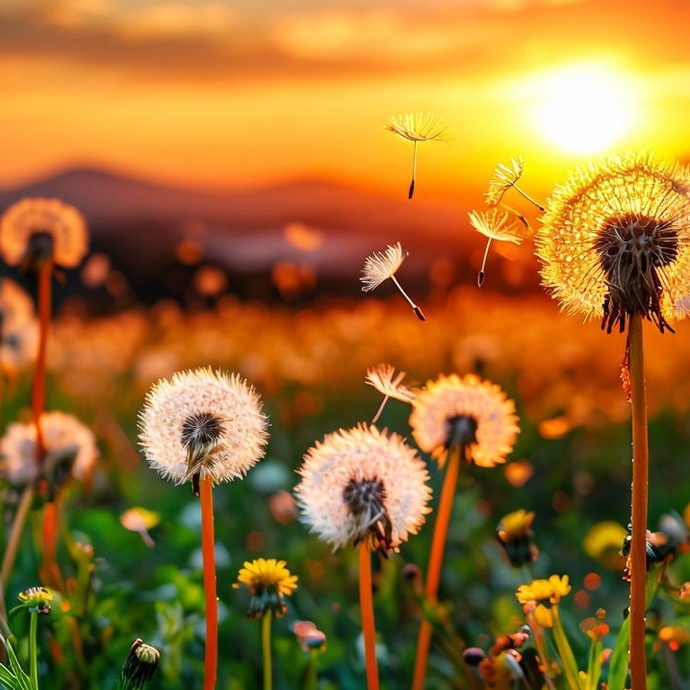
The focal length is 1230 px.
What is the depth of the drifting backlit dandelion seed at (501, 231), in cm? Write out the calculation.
Endpoints: (482, 210), (482, 287)
Physical size ≈ 2.0 cm
Apparent size = 287 − 210 = 77 px
Depth = focal length × physical size ÷ apparent size = 1230 × 2.0 ÷ 77 = 31.9 cm
